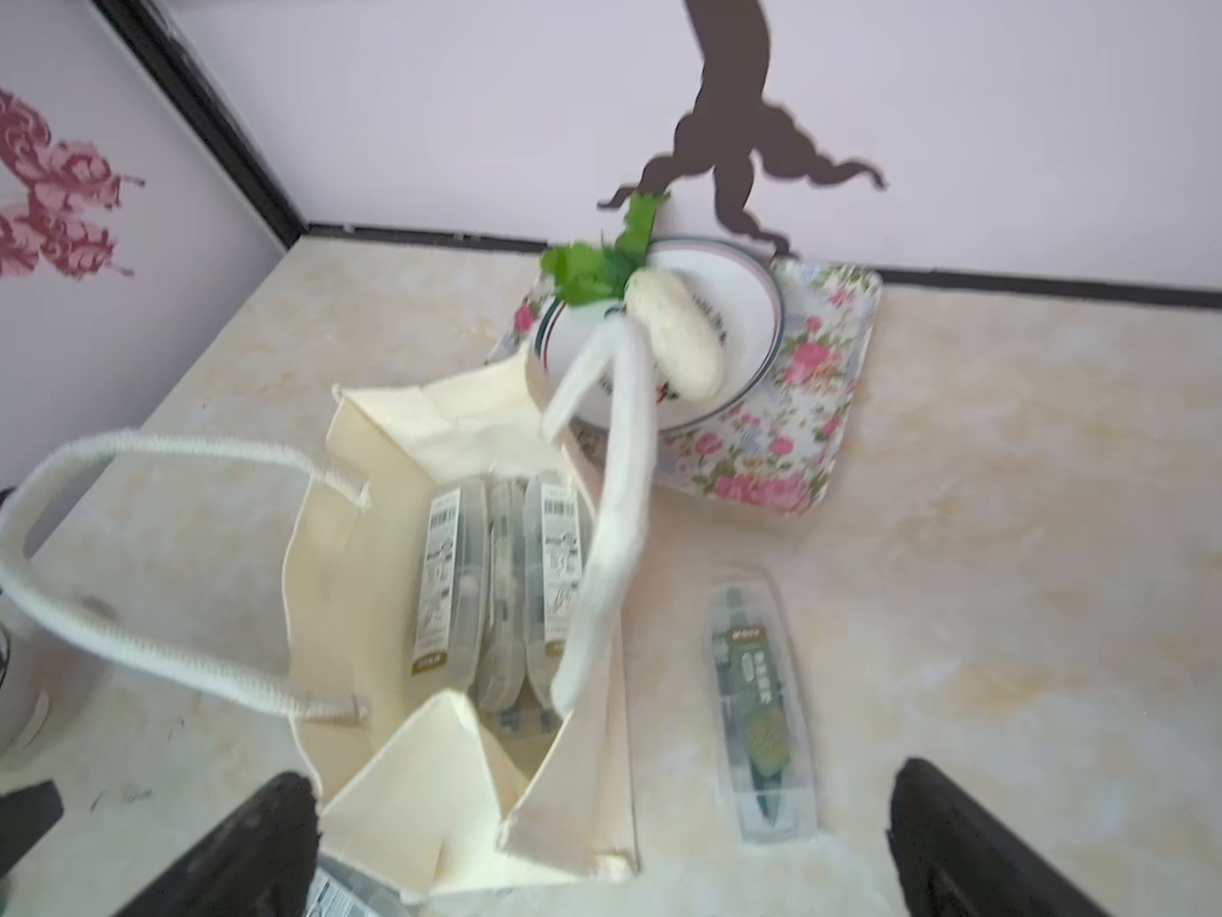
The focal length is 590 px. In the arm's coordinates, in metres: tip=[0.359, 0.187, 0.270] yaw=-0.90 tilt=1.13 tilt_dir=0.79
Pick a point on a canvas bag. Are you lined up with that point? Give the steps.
Canvas bag: pixel (409, 828)
Going straight down, the gripper lands at: (735, 904)
Error right in the picture ≈ -0.128 m
Error up in the picture ≈ 0.021 m
Picture right, in the arm's axes = (cos(yaw), sin(yaw)) = (cos(-0.90), sin(-0.90)) = (0.622, -0.783)
Picture up, in the arm's axes = (-sin(yaw), cos(yaw)) = (0.783, 0.622)
Move = error right × picture right + error up × picture up = -0.128 × (0.622, -0.783) + 0.021 × (0.783, 0.622) = (-0.063, 0.113) m
Target = tip + move = (0.359, 0.187) + (-0.063, 0.113) = (0.296, 0.300) m
Distance to move = √((-0.063)² + 0.113²) = 0.129 m
Lined up (within 0.02 m)? 0.129 ≥ 0.02, so no
